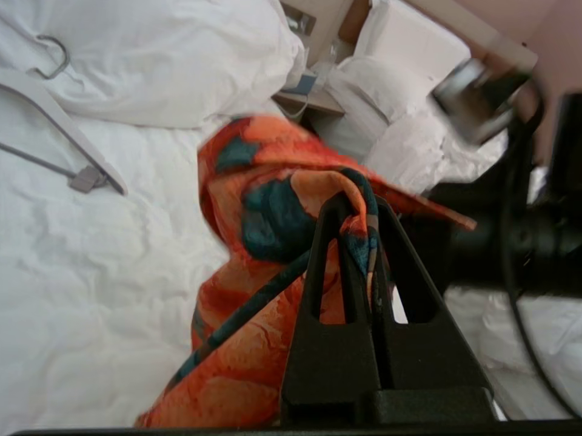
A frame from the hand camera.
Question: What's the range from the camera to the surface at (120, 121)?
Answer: 816 millimetres.

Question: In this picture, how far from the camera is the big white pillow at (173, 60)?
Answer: 822 millimetres.

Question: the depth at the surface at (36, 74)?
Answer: 719 millimetres.

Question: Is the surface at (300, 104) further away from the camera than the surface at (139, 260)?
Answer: Yes.

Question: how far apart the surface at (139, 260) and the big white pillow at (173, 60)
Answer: 454 millimetres.

